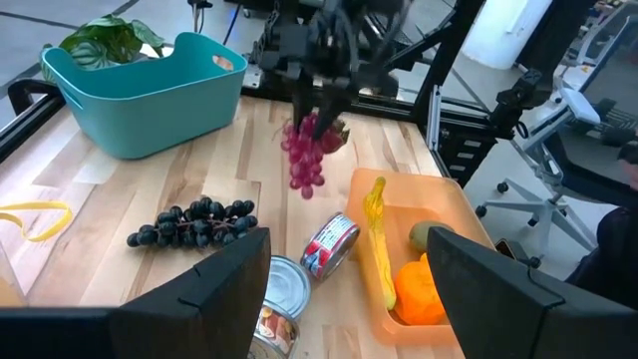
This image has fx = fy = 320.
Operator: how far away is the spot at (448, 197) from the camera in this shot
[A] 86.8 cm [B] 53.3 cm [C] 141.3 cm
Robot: [B]
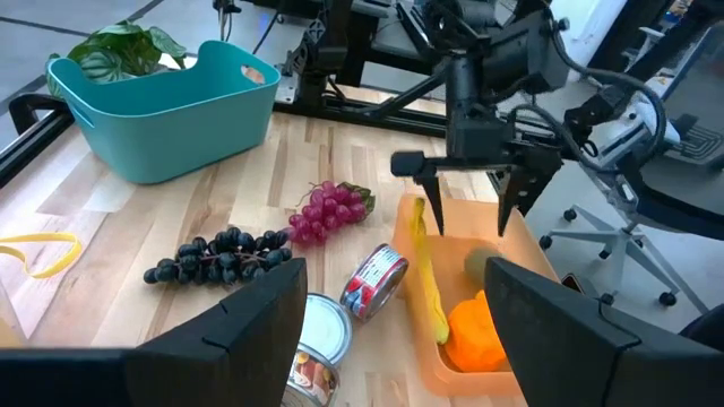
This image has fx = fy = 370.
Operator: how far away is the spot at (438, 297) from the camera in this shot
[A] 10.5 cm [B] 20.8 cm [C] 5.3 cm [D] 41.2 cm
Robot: [D]
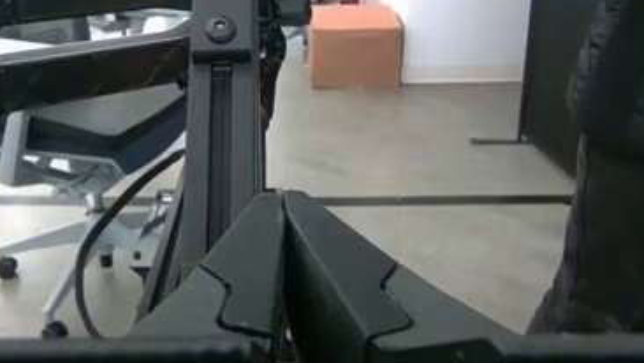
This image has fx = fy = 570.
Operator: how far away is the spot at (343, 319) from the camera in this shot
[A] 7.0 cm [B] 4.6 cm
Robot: [A]
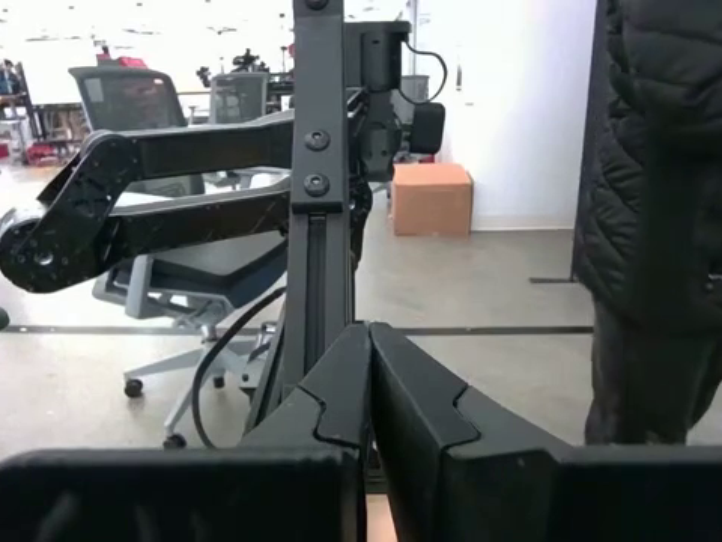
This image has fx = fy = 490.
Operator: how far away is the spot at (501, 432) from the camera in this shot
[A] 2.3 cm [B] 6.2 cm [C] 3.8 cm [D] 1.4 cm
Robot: [B]
